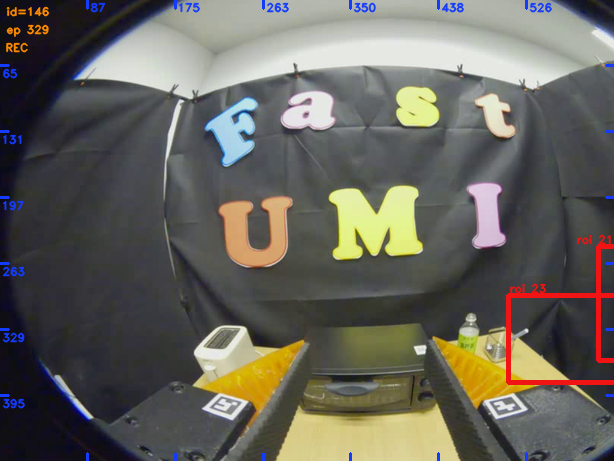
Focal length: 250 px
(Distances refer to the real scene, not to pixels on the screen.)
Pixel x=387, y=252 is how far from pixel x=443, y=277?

Approximately 25.3 cm

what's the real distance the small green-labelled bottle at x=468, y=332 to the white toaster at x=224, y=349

Approximately 68.1 cm

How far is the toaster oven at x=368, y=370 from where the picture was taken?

Approximately 40.0 cm

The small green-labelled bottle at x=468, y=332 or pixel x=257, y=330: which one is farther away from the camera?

Pixel x=257, y=330

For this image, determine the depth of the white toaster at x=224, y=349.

Approximately 58.7 cm

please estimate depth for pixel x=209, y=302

Approximately 101.8 cm

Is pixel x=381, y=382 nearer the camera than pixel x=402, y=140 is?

Yes

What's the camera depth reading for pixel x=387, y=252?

Approximately 90.8 cm

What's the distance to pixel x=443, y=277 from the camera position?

Approximately 82.8 cm

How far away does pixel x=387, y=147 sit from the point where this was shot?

Approximately 94.0 cm

